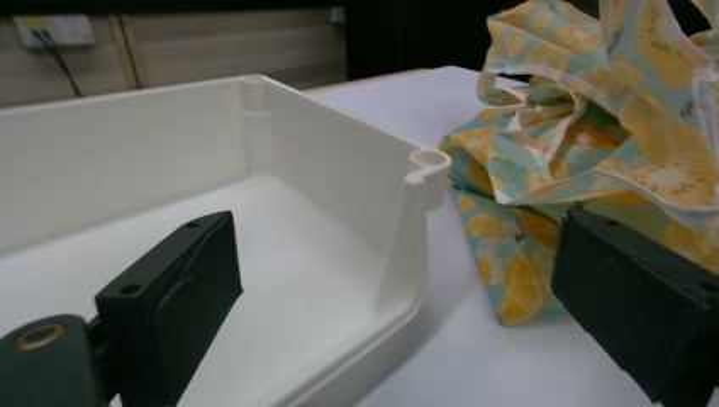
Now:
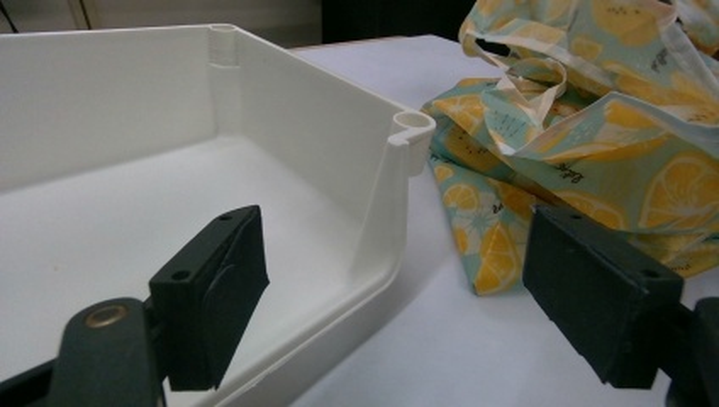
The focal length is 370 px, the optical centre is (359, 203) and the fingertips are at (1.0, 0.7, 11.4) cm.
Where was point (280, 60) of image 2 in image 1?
[306, 105]
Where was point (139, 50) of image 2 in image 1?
[181, 104]
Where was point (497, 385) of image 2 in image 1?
out of view
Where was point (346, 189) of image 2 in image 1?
[370, 223]
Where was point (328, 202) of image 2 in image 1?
[352, 237]
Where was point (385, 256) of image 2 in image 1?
[408, 289]
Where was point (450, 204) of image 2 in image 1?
[473, 234]
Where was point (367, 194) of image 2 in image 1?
[390, 228]
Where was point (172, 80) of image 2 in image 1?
[208, 129]
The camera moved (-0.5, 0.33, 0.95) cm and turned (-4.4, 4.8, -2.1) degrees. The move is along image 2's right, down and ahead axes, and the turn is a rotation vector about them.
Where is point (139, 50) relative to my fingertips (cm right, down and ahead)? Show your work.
Match in image 1: (181, 104)
Lens distortion: small, but the point shifts too little to triangulate reliably
Depth ≈ 23.4 cm
Right of the camera ≈ -14.1 cm
Down from the camera ≈ -9.9 cm
From the fingertips = (right, down, depth) − fingertips = (-14.1, -9.9, 23.4) − (1.0, 0.7, 11.4) = (-15.1, -10.6, 12.0) cm
If I closed now, would that point be between the fingertips? no
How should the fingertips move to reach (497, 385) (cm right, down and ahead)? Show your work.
Match in image 1: out of view, so can't triangulate
Depth ≈ 16.4 cm
Right of the camera ≈ 6.2 cm
Down from the camera ≈ 8.2 cm
From the fingertips = (right, down, depth) − fingertips = (6.2, 8.2, 16.4) − (1.0, 0.7, 11.4) = (5.2, 7.5, 5.0) cm
If I closed now, would that point be between the fingertips? no
